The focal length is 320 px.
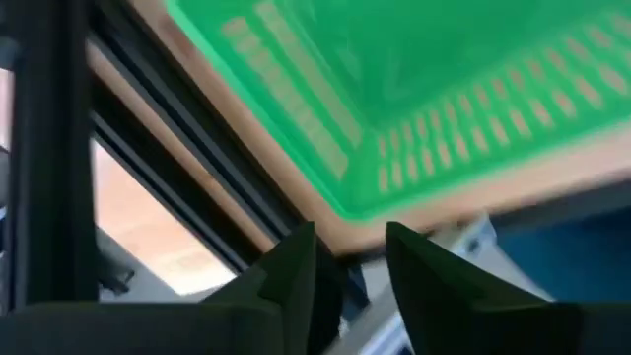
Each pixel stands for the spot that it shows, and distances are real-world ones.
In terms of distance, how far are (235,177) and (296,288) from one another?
0.491ft

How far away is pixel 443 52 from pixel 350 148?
7.3 centimetres

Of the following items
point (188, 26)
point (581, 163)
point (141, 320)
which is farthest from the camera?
point (581, 163)

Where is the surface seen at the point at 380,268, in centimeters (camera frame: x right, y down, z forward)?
(3.8, 5.5, 19.8)

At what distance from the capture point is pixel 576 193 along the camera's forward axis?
188mm

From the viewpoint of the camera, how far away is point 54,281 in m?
0.099

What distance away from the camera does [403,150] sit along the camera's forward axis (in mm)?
192

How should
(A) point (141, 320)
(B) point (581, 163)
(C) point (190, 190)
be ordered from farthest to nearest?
(C) point (190, 190)
(B) point (581, 163)
(A) point (141, 320)

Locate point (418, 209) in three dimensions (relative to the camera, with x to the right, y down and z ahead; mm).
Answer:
(68, 20, 217)

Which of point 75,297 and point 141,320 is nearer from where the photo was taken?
point 141,320

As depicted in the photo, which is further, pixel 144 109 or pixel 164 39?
pixel 144 109

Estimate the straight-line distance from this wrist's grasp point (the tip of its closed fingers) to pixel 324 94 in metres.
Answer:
0.099

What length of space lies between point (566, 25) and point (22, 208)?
0.734 ft

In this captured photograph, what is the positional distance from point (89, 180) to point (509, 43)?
0.189m

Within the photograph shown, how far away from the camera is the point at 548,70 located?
0.151 metres

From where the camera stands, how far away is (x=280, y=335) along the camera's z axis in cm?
6.3

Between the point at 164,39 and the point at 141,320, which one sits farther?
the point at 164,39

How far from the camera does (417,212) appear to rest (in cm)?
21.8

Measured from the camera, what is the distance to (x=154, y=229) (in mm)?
283

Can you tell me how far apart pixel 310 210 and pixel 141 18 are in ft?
0.495

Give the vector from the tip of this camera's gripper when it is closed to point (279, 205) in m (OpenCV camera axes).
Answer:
(-0.037, -0.001, 0.116)

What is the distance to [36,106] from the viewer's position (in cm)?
11.7

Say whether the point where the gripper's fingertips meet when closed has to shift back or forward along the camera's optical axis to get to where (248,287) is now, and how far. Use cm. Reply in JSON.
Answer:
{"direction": "back", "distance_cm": 4.8}

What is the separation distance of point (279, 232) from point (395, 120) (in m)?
0.116

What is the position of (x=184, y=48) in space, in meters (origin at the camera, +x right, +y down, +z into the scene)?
(-0.073, -0.072, 0.173)

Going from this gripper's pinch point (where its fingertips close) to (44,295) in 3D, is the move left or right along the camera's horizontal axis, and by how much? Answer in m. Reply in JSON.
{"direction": "left", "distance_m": 0.094}

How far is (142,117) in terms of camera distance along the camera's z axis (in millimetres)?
204
